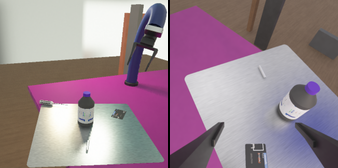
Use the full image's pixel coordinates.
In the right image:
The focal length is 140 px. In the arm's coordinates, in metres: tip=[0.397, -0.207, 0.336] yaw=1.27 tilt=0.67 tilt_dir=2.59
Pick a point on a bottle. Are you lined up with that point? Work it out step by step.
Bottle: pixel (298, 101)
Where the gripper would land if it went straight down: (234, 153)
Error right in the picture ≈ 0.138 m
Error up in the picture ≈ 0.106 m
Picture right, in the arm's axes = (cos(yaw), sin(yaw)) = (cos(1.27), sin(1.27)) = (0.296, 0.955)
Picture up, in the arm's axes = (-sin(yaw), cos(yaw)) = (-0.955, 0.296)
Move = error right × picture right + error up × picture up = 0.138 × (0.296, 0.955) + 0.106 × (-0.955, 0.296) = (-0.060, 0.163) m
Goal = tip + move = (0.397, -0.207) + (-0.060, 0.163) = (0.337, -0.044) m
Distance to move = √((-0.060)² + 0.163²) = 0.174 m
Lined up (within 0.02 m)? 0.174 ≥ 0.02, so no
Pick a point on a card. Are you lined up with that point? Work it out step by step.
Card: pixel (256, 159)
Where the gripper would land if it went straight down: (234, 153)
Error right in the picture ≈ 0.053 m
Error up in the picture ≈ -0.010 m
Picture right, in the arm's axes = (cos(yaw), sin(yaw)) = (cos(1.27), sin(1.27)) = (0.296, 0.955)
Picture up, in the arm's axes = (-sin(yaw), cos(yaw)) = (-0.955, 0.296)
Move = error right × picture right + error up × picture up = 0.053 × (0.296, 0.955) + (-0.010) × (-0.955, 0.296) = (0.025, 0.048) m
Goal = tip + move = (0.397, -0.207) + (0.025, 0.048) = (0.422, -0.159) m
Distance to move = √(0.025² + 0.048²) = 0.054 m
Lined up (within 0.02 m)? 0.054 ≥ 0.02, so no
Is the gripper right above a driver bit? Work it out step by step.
Driver bit: pixel (262, 71)
Where the gripper would land if it went straight down: (234, 153)
Error right in the picture ≈ 0.082 m
Error up in the picture ≈ 0.262 m
Picture right, in the arm's axes = (cos(yaw), sin(yaw)) = (cos(1.27), sin(1.27)) = (0.296, 0.955)
Picture up, in the arm's axes = (-sin(yaw), cos(yaw)) = (-0.955, 0.296)
Move = error right × picture right + error up × picture up = 0.082 × (0.296, 0.955) + 0.262 × (-0.955, 0.296) = (-0.226, 0.156) m
Goal = tip + move = (0.397, -0.207) + (-0.226, 0.156) = (0.171, -0.051) m
Distance to move = √((-0.226)² + 0.156²) = 0.275 m
Lined up (within 0.02 m)? 0.275 ≥ 0.02, so no
